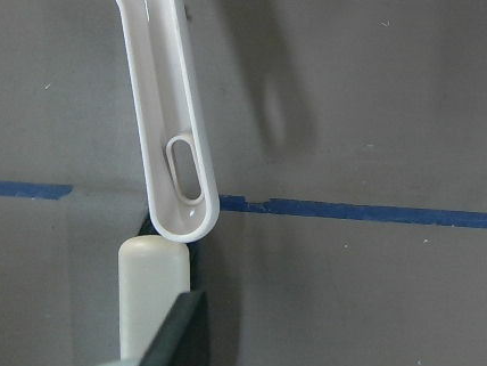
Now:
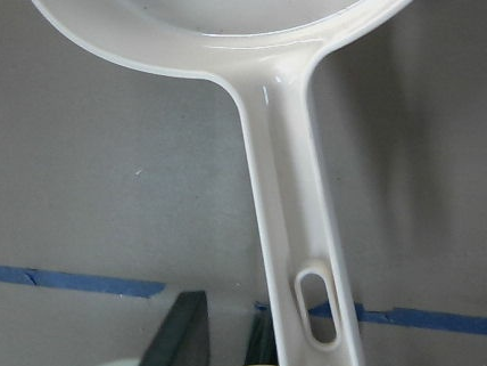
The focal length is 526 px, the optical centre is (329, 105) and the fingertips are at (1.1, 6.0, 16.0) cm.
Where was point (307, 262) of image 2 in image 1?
[177, 133]
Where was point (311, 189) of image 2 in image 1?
[178, 72]
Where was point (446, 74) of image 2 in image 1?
out of view
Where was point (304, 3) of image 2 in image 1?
out of view
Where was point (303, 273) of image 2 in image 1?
[172, 139]
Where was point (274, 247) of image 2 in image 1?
[148, 120]
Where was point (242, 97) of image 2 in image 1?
out of view
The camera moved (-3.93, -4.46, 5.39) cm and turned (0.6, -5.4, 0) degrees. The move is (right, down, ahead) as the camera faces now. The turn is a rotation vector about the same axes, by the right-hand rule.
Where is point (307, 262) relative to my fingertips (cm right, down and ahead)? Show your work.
Same point in image 1: (177, 133)
Lens distortion: small
Without the rotation = (177, 133) rotated by (-0.6, 5.4, 0) degrees = (229, 138)
Disparity in y = 138 − 262 = -124 px
Pixels from centre = 138 − 105 = 33 px
Depth = (focal length × move down − pixels from centre × move ahead) ÷ disparity = (526 × (-4.46) − 33 × 5.39) ÷ (-124) = (-2345.96 − 177.87) ÷ (-124) = -2523.83 ÷ (-124) = 20.4 cm
Right of the camera = (x − centre x) × depth ÷ focal length = (307 − 329) × 20.4 ÷ 526 = -0.9 cm
Down from the camera = (y − centre y) × depth ÷ focal length = (262 − 105) × 20.4 ÷ 526 = 6.1 cm
Offset = (right, down, depth) − fingertips = (-0.9, 6.1, 20.4) − (1.1, 6.0, 16.0) = (-2.0, 0.1, 4.4) cm
Between the fingers? no
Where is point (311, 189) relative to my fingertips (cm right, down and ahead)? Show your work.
Same point in image 1: (178, 72)
Lens distortion: small
Without the rotation = (178, 72) rotated by (-0.6, 5.4, 0) degrees = (230, 78)
Disparity in y = 78 − 189 = -111 px
Pixels from centre = 78 − 105 = -27 px
Depth = (focal length × move down − pixels from centre × move ahead) ÷ disparity = (526 × (-4.46) − (-27) × 5.39) ÷ (-111) = (-2345.96 − (-145.53)) ÷ (-111) = -2200.43 ÷ (-111) = 19.8 cm
Right of the camera = (x − centre x) × depth ÷ focal length = (311 − 329) × 19.8 ÷ 526 = -0.7 cm
Down from the camera = (y − centre y) × depth ÷ focal length = (189 − 105) × 19.8 ÷ 526 = 3.2 cm
Offset = (right, down, depth) − fingertips = (-0.7, 3.2, 19.8) − (1.1, 6.0, 16.0) = (-1.8, -2.8, 3.8) cm
Between the fingers? no
